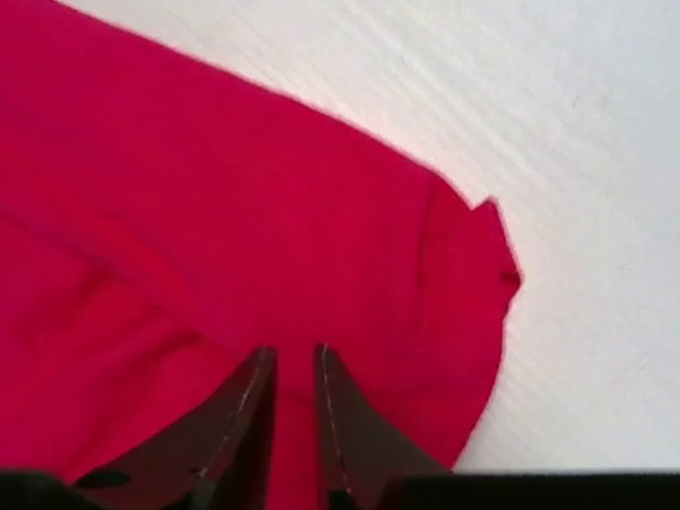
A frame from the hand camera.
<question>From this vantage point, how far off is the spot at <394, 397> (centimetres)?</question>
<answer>It's about 20.6 centimetres away.</answer>
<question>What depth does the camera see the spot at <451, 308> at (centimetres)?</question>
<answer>Its depth is about 21.0 centimetres.</answer>
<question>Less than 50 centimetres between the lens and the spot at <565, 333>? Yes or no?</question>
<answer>yes</answer>
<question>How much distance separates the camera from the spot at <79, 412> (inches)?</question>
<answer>Its depth is about 8.6 inches.</answer>
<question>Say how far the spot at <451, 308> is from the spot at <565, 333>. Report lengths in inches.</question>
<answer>It comes to 1.8 inches.</answer>
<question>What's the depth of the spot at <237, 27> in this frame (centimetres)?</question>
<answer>Depth: 24.5 centimetres.</answer>
